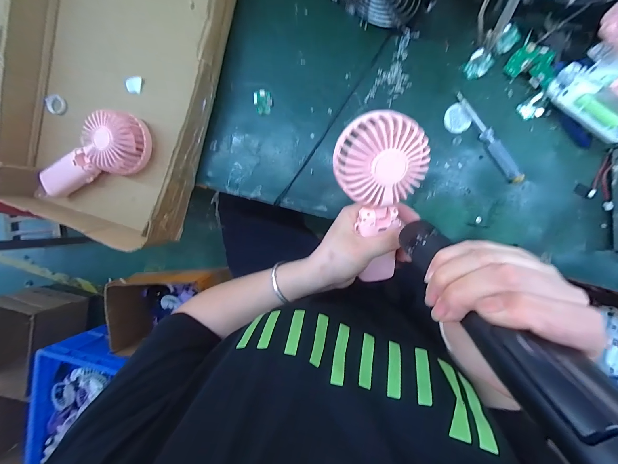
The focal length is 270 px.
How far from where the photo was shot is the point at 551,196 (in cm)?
34.1

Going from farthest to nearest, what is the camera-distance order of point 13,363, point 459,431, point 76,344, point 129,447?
point 13,363
point 76,344
point 459,431
point 129,447

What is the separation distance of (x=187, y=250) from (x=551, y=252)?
1138mm

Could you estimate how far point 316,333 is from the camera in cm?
26.5

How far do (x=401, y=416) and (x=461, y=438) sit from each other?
0.045 m

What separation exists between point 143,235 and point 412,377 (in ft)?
1.165

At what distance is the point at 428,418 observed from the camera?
0.719 feet

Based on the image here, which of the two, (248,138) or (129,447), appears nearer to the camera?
(129,447)

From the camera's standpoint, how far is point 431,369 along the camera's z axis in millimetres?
250

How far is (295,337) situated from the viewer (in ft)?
0.848

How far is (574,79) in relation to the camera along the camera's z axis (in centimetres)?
31.2

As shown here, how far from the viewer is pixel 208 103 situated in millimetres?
378

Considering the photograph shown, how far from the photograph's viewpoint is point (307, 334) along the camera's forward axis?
0.861 feet

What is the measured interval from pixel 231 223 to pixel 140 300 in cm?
65.4

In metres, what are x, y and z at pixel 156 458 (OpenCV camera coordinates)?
(-0.097, 0.145, 0.173)

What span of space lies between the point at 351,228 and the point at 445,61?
0.253m

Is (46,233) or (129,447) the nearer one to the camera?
(129,447)

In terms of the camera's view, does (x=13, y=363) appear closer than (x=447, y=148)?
No

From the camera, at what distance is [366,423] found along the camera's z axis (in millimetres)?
215

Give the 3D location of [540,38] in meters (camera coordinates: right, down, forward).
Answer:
(0.273, -0.228, 0.320)

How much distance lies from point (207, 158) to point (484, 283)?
382 mm

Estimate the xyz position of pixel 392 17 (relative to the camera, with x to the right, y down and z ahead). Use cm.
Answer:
(10.0, -25.7, 32.6)

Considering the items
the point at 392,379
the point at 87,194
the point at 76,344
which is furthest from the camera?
the point at 76,344
